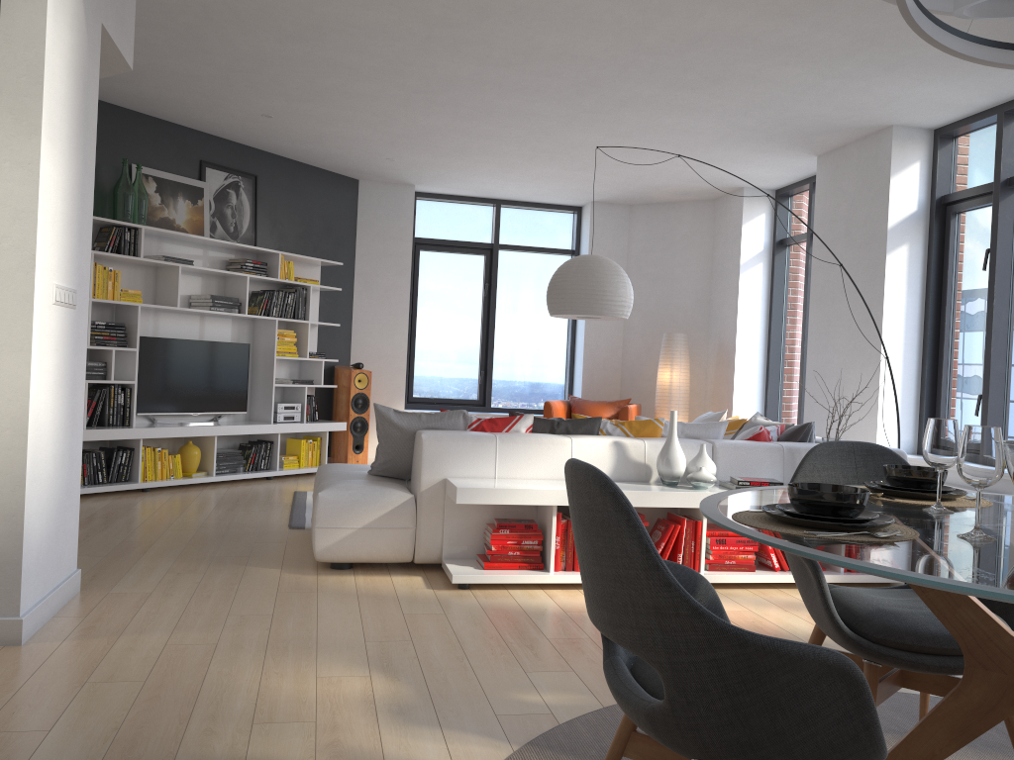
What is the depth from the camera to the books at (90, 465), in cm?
652.2
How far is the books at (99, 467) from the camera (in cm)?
654.3
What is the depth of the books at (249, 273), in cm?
781.8
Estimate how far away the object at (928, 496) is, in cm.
236.1
